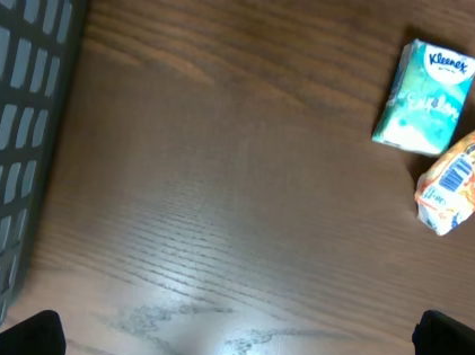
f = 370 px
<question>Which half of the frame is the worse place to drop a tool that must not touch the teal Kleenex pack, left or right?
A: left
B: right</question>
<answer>B</answer>
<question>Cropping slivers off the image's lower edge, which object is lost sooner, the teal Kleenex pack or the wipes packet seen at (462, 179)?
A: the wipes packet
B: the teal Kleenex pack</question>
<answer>A</answer>
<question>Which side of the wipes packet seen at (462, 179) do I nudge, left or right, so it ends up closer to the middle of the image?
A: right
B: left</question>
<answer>A</answer>
